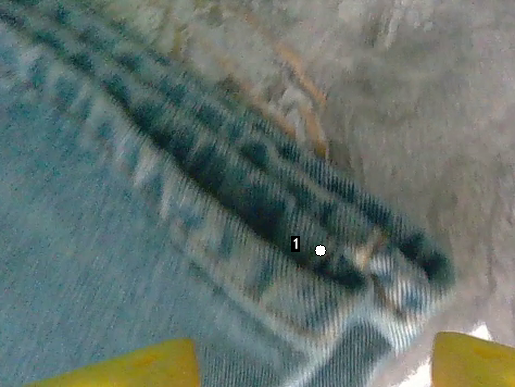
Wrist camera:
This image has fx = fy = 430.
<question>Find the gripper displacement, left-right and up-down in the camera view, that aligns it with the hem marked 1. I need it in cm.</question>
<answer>0.1 centimetres to the right, then 1.7 centimetres up.</answer>
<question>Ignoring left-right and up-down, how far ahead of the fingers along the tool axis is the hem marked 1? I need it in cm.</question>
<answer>1.6 centimetres.</answer>
